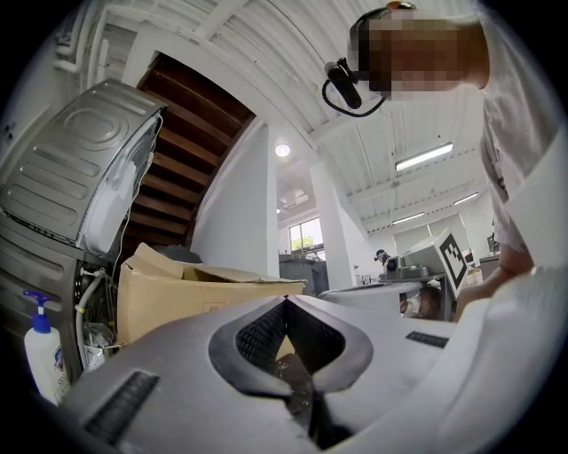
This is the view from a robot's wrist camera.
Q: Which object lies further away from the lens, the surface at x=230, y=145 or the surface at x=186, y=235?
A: The surface at x=186, y=235 is the more distant one.
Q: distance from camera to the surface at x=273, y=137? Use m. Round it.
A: 1.3 m, roughly.
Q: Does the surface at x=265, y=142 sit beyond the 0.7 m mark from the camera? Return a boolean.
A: True
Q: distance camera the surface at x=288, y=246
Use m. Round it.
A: Looks like 4.3 m.
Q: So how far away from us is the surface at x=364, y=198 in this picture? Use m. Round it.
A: About 2.8 m from the camera.
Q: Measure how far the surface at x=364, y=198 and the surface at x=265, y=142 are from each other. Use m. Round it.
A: Close to 2.6 m.
